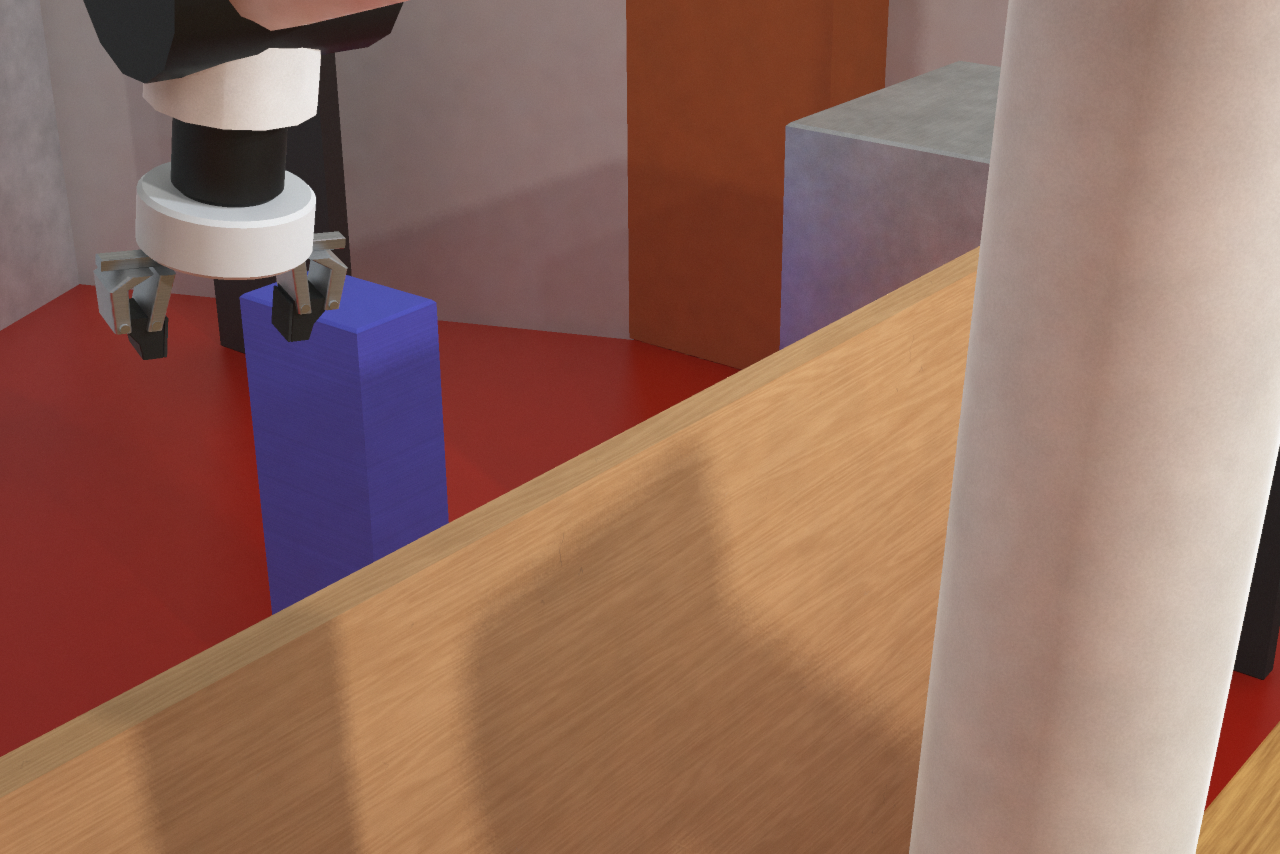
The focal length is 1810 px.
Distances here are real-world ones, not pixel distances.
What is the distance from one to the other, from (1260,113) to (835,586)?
2.084ft

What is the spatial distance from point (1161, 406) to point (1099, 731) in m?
0.091

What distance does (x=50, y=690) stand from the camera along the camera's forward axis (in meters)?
2.465

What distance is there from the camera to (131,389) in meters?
3.426

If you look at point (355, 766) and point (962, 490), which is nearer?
point (962, 490)

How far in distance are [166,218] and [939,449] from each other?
1.547ft

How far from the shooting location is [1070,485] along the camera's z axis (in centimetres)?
42.8

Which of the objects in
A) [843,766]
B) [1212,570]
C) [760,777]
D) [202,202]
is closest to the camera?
[1212,570]

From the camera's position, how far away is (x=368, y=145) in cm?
363.9

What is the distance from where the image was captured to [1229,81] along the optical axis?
37.9 cm

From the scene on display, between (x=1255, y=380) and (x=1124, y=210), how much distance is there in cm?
5.5

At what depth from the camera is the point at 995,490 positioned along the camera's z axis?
0.445m

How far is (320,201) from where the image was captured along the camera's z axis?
3.287m

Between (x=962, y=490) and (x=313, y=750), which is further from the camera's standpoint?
(x=313, y=750)

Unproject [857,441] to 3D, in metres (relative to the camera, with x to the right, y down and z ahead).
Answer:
(0.117, 0.008, 0.978)

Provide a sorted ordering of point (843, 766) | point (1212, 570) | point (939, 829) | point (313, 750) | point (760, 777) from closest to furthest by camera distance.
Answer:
point (1212, 570) < point (939, 829) < point (313, 750) < point (760, 777) < point (843, 766)

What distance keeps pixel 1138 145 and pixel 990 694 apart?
150 millimetres

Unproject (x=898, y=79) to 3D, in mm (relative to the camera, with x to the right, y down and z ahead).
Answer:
(469, -630, 3284)

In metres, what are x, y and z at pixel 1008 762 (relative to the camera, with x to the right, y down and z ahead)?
(0.095, 0.087, 0.468)

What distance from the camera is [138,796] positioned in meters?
0.627

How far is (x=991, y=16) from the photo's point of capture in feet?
10.477

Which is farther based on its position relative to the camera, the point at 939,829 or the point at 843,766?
the point at 843,766

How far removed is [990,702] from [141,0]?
0.484 m
